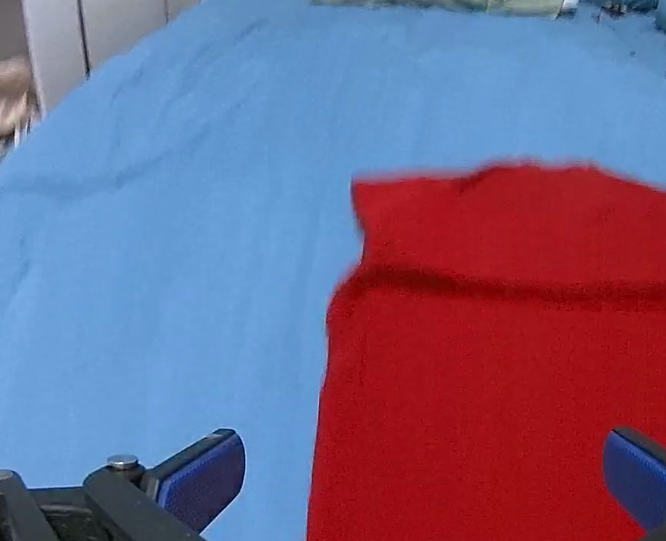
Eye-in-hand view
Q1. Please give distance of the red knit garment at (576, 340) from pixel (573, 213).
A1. 172 millimeters

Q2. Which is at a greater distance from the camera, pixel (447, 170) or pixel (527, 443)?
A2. Pixel (447, 170)

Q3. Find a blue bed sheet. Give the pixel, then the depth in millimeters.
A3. (122, 248), 480 millimeters

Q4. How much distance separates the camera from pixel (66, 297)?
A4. 424 millimeters

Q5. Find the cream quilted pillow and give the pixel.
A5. Not in the image

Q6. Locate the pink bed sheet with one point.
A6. Not in frame

